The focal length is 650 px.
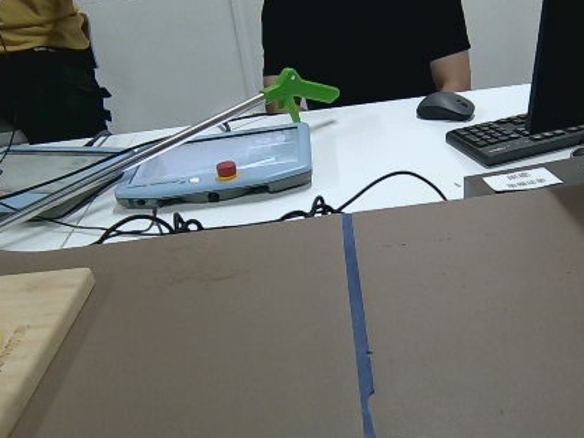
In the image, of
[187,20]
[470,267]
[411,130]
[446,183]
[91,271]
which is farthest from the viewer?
[187,20]

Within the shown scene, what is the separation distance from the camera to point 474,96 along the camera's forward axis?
4.083ft

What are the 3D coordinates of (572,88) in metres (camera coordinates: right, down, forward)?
(0.294, -0.138, 0.662)

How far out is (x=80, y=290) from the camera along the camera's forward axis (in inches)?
22.16

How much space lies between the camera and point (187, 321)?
525 millimetres

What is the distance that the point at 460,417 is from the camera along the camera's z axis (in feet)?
1.258

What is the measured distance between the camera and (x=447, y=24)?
143.4 centimetres

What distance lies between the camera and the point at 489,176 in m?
0.769

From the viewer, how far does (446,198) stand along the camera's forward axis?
0.880 metres

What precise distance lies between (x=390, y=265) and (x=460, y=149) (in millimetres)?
532

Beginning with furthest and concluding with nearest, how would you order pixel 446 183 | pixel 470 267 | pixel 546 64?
pixel 446 183 > pixel 546 64 > pixel 470 267

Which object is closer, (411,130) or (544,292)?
(544,292)

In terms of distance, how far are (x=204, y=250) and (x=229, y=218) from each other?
11.53 inches

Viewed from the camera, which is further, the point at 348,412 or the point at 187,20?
the point at 187,20

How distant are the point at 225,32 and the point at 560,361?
2.237m

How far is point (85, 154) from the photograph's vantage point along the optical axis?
1.154m

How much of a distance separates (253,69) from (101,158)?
4.842ft

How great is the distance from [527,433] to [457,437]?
0.135 ft

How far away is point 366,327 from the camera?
0.482m

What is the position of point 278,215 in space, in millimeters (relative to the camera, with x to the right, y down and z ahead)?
(-18, -5, 908)

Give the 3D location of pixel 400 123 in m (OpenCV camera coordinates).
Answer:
(0.199, -0.176, 1.182)

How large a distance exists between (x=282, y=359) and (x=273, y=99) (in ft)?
2.438
